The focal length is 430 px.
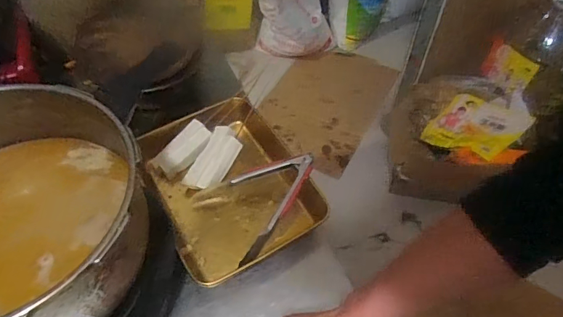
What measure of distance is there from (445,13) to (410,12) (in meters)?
0.874

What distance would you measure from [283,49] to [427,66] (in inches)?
30.87

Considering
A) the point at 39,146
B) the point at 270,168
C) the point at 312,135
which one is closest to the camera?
the point at 39,146

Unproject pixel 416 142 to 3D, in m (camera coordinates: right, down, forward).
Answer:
(0.522, -0.061, 1.642)

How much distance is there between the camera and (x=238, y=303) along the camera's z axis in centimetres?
65.3

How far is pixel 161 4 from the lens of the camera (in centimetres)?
189.0

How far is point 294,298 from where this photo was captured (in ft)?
2.172

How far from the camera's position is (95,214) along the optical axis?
53.4cm

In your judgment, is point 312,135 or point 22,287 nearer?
point 22,287

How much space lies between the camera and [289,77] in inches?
83.72

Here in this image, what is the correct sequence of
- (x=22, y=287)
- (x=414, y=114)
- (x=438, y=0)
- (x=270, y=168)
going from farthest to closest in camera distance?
(x=414, y=114) > (x=438, y=0) > (x=270, y=168) > (x=22, y=287)

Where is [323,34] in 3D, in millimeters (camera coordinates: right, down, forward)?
(209, -620, 2137)

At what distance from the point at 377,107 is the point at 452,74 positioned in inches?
18.39

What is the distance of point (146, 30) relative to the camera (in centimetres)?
97.3

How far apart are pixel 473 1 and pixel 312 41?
0.838 m

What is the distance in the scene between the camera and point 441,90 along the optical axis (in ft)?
5.342

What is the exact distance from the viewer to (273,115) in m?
1.996

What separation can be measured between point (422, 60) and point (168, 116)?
110.9 centimetres

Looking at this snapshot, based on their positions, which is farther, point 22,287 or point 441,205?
point 441,205

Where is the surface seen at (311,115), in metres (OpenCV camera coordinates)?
(0.139, -0.202, 1.977)

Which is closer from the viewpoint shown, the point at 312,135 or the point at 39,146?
the point at 39,146

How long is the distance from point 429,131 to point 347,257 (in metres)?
0.569

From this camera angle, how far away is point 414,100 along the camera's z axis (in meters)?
1.649
